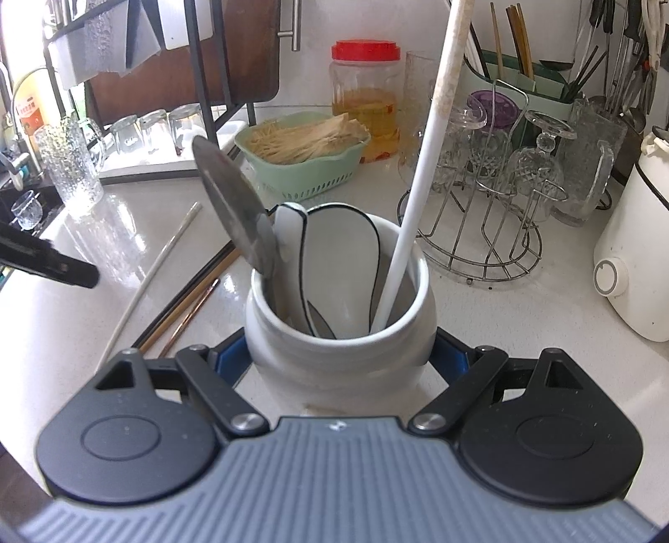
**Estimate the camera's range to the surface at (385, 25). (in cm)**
Depth: 36.4 centimetres.

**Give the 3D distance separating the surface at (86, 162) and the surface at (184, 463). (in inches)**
Looks like 20.5 inches.

